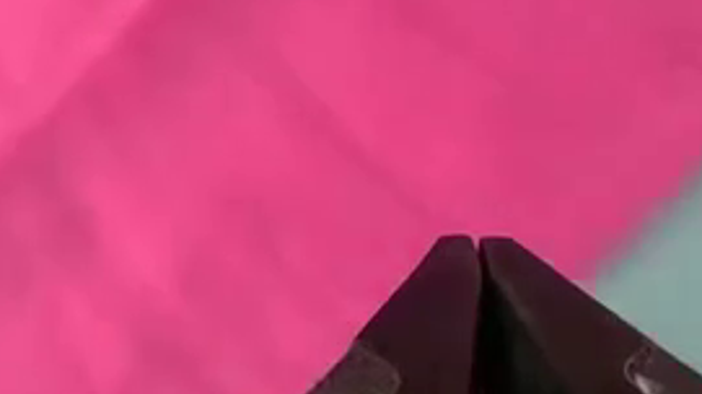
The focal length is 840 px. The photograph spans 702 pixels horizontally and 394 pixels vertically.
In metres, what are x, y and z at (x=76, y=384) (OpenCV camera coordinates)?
(-0.055, 0.038, 0.176)

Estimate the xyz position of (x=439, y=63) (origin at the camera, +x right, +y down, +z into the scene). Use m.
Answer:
(0.019, -0.028, 0.174)

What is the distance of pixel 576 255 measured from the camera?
15.6 centimetres

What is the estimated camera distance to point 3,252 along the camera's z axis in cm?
18.9

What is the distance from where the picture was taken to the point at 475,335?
3.17 inches

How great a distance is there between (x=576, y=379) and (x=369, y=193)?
0.344ft

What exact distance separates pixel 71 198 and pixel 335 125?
61 millimetres

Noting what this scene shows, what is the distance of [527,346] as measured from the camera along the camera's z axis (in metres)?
0.078

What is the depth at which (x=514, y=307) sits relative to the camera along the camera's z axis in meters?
0.084

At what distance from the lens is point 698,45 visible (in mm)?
160

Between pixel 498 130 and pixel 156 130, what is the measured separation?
75 mm

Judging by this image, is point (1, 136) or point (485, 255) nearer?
point (485, 255)

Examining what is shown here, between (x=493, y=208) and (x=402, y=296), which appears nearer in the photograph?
(x=402, y=296)

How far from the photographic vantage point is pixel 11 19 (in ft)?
0.673

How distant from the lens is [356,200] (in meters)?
0.171

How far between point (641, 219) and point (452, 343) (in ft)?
0.299

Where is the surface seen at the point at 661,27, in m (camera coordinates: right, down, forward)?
(0.063, -0.034, 0.163)

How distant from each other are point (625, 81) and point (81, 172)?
118 millimetres

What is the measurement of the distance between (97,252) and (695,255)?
0.121 metres

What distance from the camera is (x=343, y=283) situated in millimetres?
168

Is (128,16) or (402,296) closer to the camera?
(402,296)
